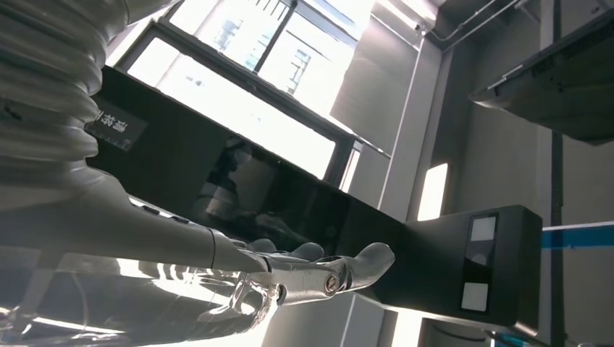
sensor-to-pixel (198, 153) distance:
0.43 m
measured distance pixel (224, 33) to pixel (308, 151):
1.38 m
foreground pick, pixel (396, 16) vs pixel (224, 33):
pixel (224, 33)
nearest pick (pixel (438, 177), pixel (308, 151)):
pixel (438, 177)
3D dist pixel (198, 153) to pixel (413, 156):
3.50 m
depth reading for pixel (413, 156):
3.63 m
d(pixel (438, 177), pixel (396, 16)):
2.59 m
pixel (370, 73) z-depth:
3.60 m
